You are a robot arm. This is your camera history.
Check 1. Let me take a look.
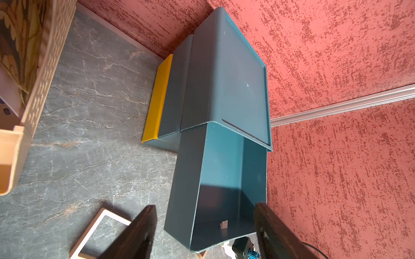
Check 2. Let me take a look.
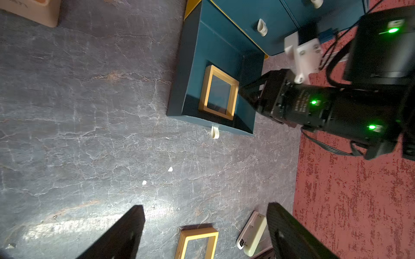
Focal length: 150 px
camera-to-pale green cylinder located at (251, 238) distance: 0.383 meters.
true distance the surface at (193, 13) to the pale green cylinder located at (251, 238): 0.494 meters.
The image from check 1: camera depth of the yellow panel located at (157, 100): 0.324 meters.
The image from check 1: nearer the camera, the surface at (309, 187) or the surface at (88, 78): The surface at (88, 78).
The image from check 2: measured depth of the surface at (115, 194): 0.218 meters.
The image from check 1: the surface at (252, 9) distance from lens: 0.305 meters.
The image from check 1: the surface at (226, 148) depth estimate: 0.307 meters.
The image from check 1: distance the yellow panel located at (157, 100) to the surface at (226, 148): 0.180 meters.
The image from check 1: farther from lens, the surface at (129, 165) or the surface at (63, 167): The surface at (129, 165).
